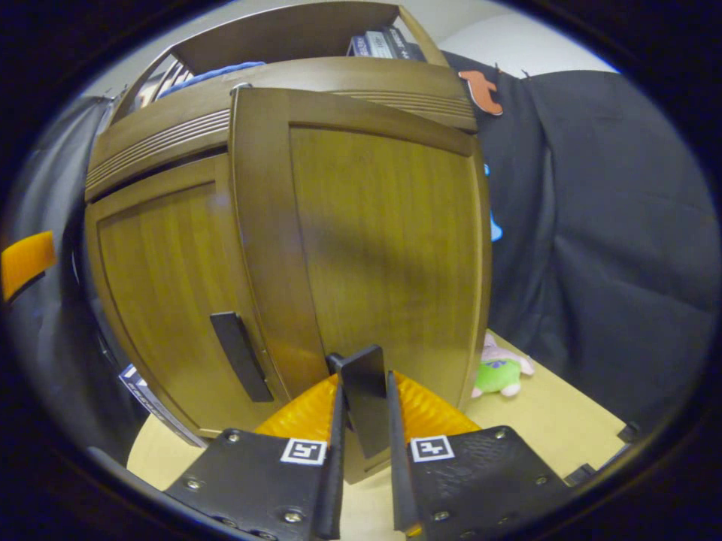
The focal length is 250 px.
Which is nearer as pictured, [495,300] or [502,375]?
[502,375]

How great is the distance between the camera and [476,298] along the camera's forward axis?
292 millimetres

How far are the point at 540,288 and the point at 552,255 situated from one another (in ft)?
0.576

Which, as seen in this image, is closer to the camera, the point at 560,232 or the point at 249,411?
the point at 249,411

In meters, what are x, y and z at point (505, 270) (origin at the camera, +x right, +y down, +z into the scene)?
(0.543, -0.002, 0.785)

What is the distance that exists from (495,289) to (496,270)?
0.089 meters

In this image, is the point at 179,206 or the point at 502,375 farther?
the point at 502,375

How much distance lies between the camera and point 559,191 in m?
0.688

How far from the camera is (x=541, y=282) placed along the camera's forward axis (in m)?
0.832

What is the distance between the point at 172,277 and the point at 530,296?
114.1cm

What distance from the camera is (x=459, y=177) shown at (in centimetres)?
23.5

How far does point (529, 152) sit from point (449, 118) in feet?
2.572

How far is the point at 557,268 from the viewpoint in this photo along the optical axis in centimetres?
78.9

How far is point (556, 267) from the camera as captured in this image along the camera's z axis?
790mm

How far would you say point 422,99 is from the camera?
8.16 inches

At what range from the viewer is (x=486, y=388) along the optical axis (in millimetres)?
447

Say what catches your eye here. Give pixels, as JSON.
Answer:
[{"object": "pale bench", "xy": [559, 427]}]

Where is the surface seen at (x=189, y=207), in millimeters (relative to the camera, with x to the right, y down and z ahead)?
(-176, -75, 194)
